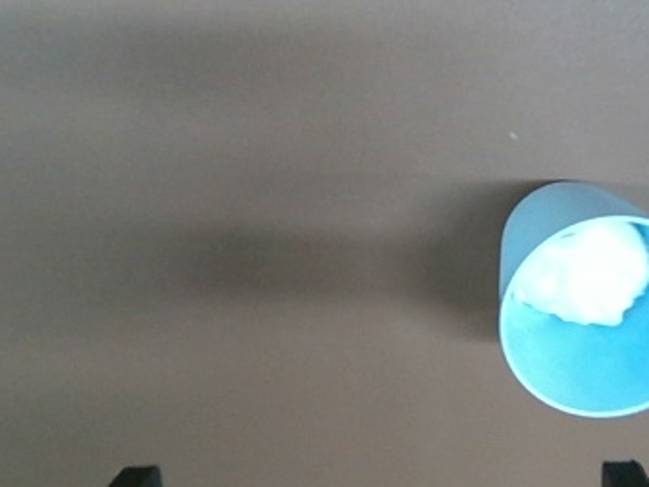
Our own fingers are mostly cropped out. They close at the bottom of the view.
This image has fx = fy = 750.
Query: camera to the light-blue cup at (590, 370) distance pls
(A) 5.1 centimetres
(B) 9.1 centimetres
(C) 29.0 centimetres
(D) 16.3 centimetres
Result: C
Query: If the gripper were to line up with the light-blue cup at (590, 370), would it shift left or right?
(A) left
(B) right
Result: B
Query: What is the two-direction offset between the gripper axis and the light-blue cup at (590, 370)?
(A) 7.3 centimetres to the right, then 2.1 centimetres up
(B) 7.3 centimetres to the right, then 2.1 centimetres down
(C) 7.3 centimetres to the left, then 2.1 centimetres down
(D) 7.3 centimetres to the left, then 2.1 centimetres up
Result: B
